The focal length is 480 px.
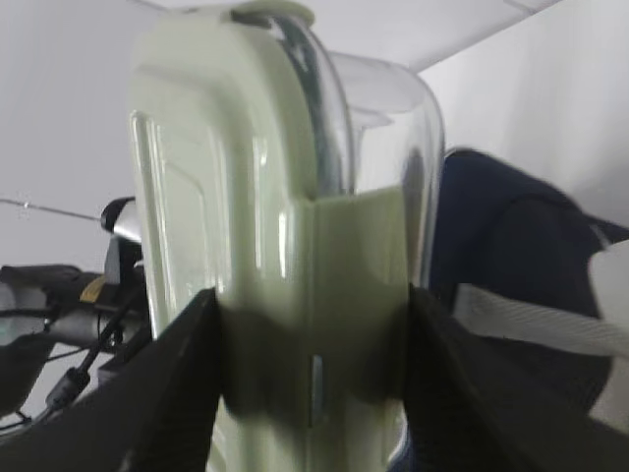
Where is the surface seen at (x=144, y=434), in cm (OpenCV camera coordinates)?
(-2.3, 2.9, 6.4)

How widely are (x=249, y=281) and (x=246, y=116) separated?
0.034 metres

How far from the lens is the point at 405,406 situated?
112 millimetres

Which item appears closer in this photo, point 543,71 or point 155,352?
point 155,352

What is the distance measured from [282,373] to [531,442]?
0.167 feet

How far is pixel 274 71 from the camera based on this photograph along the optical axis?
0.091 metres

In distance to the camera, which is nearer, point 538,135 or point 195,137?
point 195,137

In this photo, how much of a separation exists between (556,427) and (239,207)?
6.5cm

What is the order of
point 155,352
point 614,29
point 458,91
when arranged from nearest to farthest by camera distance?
1. point 155,352
2. point 614,29
3. point 458,91

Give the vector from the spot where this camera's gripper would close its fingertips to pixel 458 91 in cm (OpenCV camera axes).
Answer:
(18.0, -18.5, 49.0)

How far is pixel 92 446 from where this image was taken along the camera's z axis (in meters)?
0.060

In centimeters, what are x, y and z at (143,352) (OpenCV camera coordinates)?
(-3.1, 2.4, 8.7)

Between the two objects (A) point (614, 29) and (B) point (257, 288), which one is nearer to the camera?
(B) point (257, 288)

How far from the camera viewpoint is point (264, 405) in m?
0.105

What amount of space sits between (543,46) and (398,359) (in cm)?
47.2

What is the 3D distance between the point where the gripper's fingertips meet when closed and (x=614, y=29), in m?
0.419

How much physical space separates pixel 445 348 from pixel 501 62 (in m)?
0.527

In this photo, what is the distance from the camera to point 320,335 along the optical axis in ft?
0.306

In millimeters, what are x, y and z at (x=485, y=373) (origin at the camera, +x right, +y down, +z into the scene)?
(28, 26, 80)

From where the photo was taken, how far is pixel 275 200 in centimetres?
9.1

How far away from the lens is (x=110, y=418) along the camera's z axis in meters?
0.067

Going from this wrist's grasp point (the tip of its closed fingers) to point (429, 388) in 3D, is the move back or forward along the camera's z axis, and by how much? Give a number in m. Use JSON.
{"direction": "back", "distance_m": 0.024}

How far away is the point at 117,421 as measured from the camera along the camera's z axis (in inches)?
2.63

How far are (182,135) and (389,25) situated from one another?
0.604 meters

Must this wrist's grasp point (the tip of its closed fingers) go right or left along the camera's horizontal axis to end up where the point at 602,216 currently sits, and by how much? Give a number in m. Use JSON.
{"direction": "right", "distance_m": 0.220}

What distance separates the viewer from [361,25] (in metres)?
0.672

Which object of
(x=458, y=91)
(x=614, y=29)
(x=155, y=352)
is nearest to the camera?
(x=155, y=352)
